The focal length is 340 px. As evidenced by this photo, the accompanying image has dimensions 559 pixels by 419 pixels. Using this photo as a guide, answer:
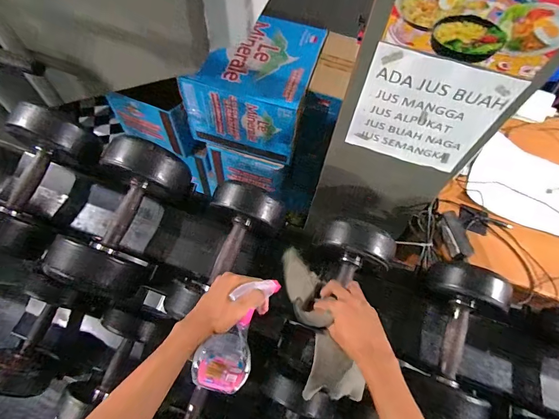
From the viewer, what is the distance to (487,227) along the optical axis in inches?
30.75

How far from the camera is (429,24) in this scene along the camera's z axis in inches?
17.13

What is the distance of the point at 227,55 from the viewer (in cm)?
95.6

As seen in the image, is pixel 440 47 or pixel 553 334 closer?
pixel 440 47

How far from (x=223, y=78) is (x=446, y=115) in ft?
1.99

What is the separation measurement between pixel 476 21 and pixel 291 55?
0.64 meters

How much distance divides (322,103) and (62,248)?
2.397 ft

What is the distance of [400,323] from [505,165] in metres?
0.56

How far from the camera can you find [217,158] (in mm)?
1191

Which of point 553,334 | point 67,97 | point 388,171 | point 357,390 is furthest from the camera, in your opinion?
point 67,97

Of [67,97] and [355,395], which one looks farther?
[67,97]

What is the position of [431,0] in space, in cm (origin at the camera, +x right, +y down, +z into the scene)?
(18.6, -25.5, 41.4)

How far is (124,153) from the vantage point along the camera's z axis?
60.1 cm

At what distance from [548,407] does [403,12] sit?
0.66m

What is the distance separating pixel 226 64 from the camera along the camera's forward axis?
940 mm

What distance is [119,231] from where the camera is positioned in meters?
0.61

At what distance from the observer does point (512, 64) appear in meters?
0.44

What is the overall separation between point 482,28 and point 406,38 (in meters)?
0.09

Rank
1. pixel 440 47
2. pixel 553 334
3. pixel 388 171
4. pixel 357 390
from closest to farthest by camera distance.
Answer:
pixel 440 47, pixel 357 390, pixel 553 334, pixel 388 171

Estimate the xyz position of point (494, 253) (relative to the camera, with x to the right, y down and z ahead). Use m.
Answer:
(0.492, 0.100, 0.773)

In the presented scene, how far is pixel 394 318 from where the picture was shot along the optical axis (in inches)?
24.96

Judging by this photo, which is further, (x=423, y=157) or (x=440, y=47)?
(x=423, y=157)

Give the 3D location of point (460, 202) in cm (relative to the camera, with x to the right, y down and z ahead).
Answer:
(43.7, -1.7, 81.6)
